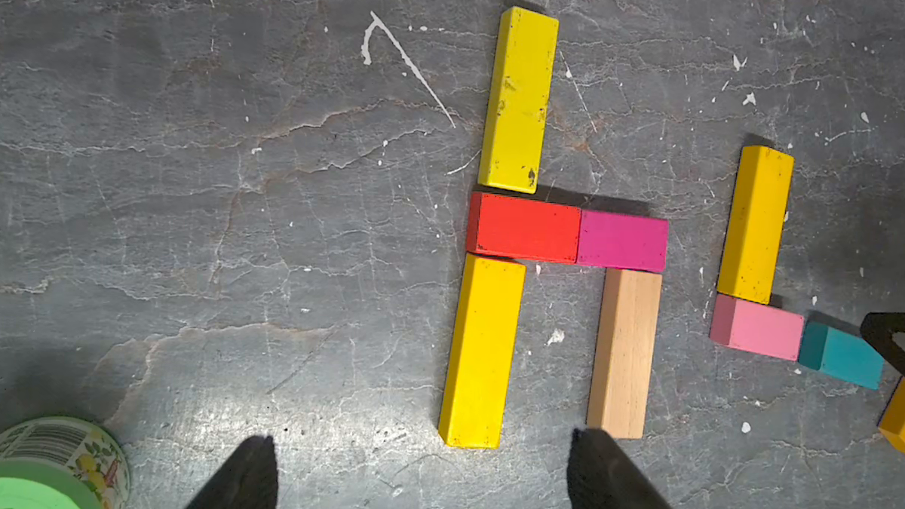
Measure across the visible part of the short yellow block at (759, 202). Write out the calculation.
Physical size ~ 8.9 cm
Edge pixels: (742, 299), (769, 149)
Size in pixels = sqrt((769 - 742)**2 + (299 - 149)**2) = 152 px
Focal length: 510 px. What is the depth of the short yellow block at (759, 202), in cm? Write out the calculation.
Depth = focal length * physical size / size in pixels = 510 * 8.9 / 152 = 29.9 cm
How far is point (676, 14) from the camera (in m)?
0.31
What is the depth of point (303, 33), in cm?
24.5
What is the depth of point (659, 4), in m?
0.31
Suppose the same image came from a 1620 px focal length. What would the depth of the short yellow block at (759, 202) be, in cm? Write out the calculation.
Depth = focal length * physical size / size in pixels = 1620 * 8.9 / 152 = 94.9 cm
